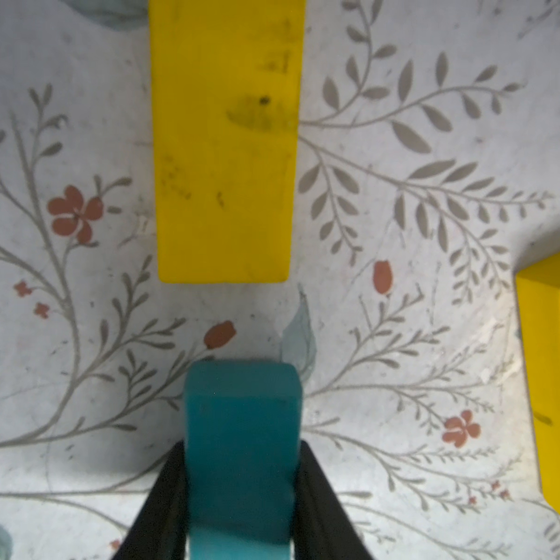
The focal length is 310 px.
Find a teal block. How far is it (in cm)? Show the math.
Position in the image: (241, 397)
Edge pixels: (185, 460), (298, 460)
Apparent span = 298 - 185 = 113 px
Physical span ~ 2.8 cm
Depth = focal length * physical span / apparent span = 310 * 2.8 / 113 = 7.7 cm
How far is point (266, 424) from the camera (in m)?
0.076
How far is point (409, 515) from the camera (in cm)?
11.2
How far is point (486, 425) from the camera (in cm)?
10.7
